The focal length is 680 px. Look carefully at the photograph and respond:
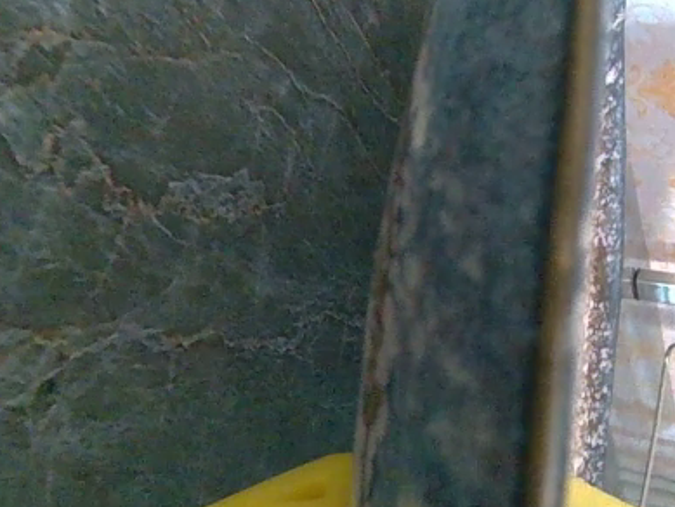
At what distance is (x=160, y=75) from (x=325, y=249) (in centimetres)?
4.9

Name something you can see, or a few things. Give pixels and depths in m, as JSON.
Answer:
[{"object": "plate", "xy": [471, 249], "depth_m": 0.059}]

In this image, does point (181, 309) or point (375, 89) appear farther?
point (375, 89)

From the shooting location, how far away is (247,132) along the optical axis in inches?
4.43

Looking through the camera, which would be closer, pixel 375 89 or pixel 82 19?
pixel 82 19

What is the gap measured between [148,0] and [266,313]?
0.176 feet

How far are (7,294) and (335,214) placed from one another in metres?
0.065

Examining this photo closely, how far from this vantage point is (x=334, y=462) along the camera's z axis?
8.8cm

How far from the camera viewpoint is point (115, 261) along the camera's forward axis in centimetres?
9.5

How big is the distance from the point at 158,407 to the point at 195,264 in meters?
0.021

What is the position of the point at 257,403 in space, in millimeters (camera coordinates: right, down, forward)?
(-14, 26, 122)

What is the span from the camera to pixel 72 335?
9.0 cm

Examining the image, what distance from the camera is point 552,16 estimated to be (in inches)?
2.35

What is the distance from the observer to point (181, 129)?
10.1 cm

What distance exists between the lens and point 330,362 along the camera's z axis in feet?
0.455

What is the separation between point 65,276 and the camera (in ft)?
0.291

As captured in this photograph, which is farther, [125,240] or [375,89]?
[375,89]

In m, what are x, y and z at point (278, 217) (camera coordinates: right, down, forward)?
(-0.010, -0.006, 0.121)
